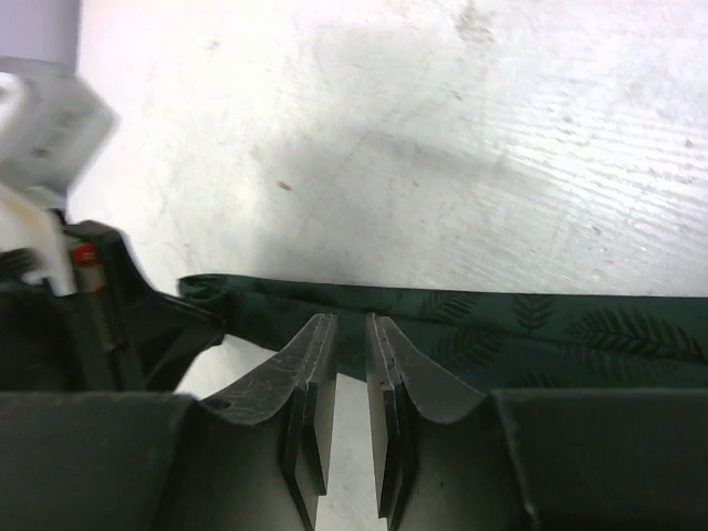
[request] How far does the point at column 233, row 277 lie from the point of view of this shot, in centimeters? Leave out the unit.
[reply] 29.0
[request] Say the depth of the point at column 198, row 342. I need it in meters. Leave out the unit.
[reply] 0.254
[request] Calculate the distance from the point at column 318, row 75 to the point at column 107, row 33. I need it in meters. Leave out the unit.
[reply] 0.312
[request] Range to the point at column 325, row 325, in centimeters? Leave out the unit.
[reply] 12.9
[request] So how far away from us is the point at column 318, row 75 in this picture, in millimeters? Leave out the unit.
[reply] 231
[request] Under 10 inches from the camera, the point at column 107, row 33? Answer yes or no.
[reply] no
